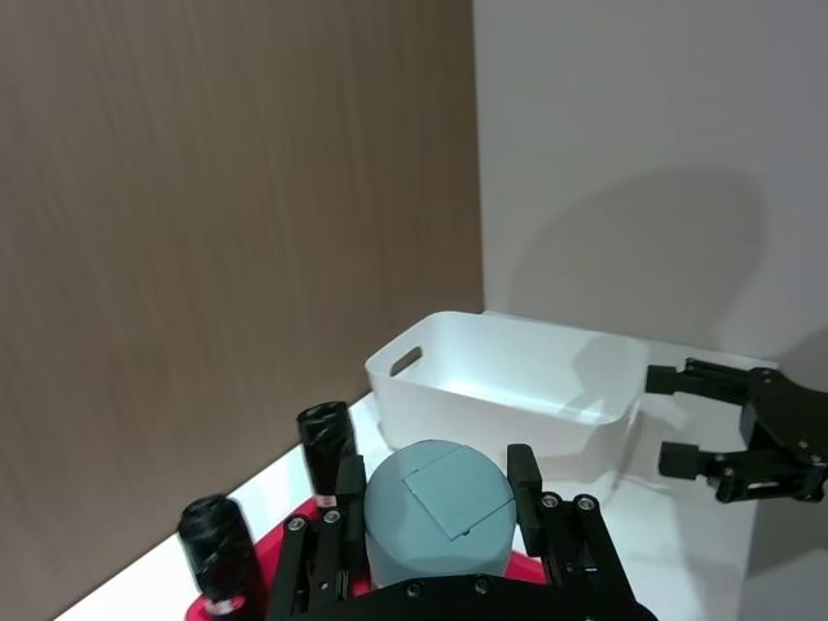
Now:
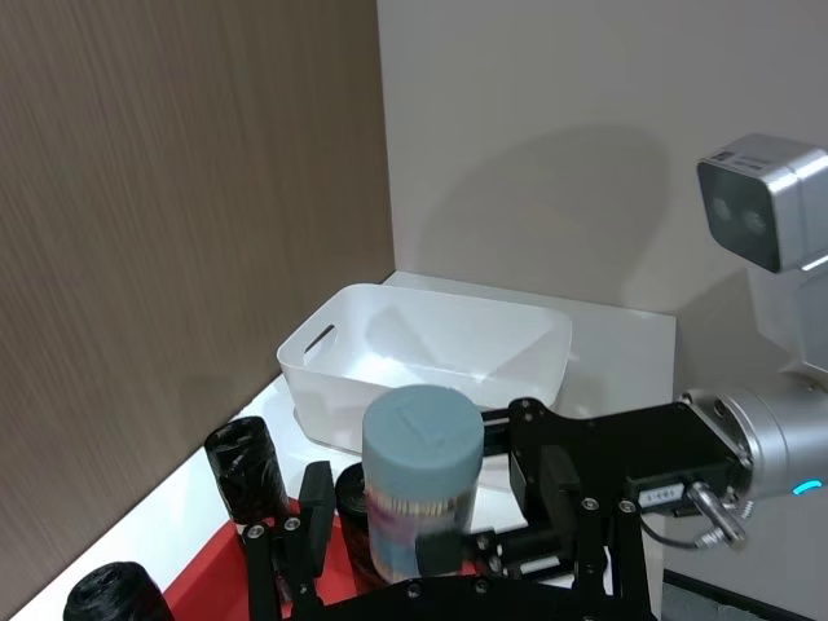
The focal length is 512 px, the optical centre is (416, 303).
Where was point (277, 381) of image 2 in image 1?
[367, 397]
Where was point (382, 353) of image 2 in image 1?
[464, 379]
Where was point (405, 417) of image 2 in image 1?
moved
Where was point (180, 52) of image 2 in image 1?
[306, 105]
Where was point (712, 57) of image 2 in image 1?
[806, 96]
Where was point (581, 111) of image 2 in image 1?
[668, 154]
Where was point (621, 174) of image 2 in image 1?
[712, 214]
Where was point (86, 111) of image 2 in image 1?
[231, 149]
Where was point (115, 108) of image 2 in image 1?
[253, 147]
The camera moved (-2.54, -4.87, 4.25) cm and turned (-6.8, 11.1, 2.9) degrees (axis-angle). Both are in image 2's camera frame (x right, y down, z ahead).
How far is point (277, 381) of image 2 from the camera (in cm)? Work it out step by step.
Match in image 1: (367, 397)
Lens distortion: small
With the camera's turn undone = (367, 397) rotated by (6.8, -11.1, -2.9) degrees = (269, 342)
Parallax in y = 342 − 381 = -39 px
Pixels from centre = 342 − 303 = 39 px
Depth = (focal length × move down − pixels from centre × move ahead) ÷ parallax = (512 × (-4.87) − 39 × 4.25) ÷ (-39) = (-2493.44 − 165.75) ÷ (-39) = -2659.19 ÷ (-39) = 68.2 cm
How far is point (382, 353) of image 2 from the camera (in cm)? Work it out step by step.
Match in image 1: (464, 379)
Lens distortion: small
With the camera's turn undone = (464, 379) rotated by (6.8, -11.1, -2.9) degrees = (367, 318)
Parallax in y = 318 − 353 = -35 px
Pixels from centre = 318 − 303 = 15 px
Depth = (focal length × move down − pixels from centre × move ahead) ÷ parallax = (512 × (-4.87) − 15 × 4.25) ÷ (-35) = (-2493.44 − 63.75) ÷ (-35) = -2557.19 ÷ (-35) = 73.1 cm
